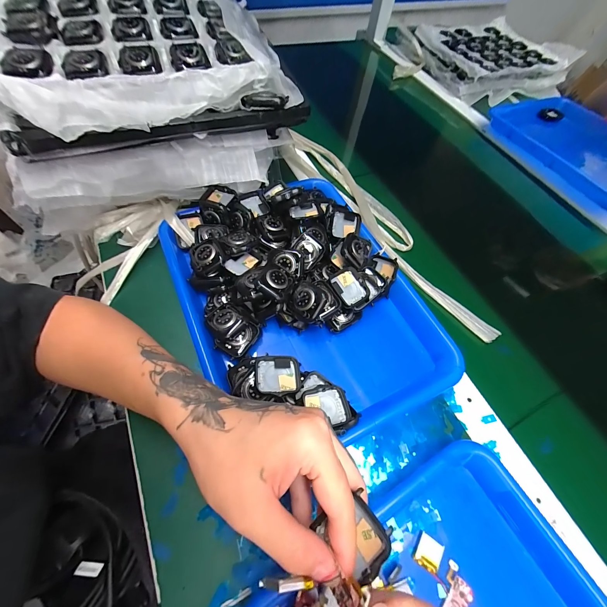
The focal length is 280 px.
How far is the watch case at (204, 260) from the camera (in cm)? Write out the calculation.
Endpoints: (206, 240), (206, 276)
Real size ≈ 4.2 cm
Size in pixels = 276 - 240 = 36 px
Depth = focal length · real size / size in pixels = 280 · 4.2 / 36 = 32.7 cm
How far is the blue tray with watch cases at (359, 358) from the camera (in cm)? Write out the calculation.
Endpoints: (180, 307), (465, 368)
Real size ≈ 34.2 cm
Size in pixels = √((465 - 180)² + (368 - 307)²) = 291 px
Depth = focal length · real size / size in pixels = 280 · 34.2 / 291 = 32.9 cm
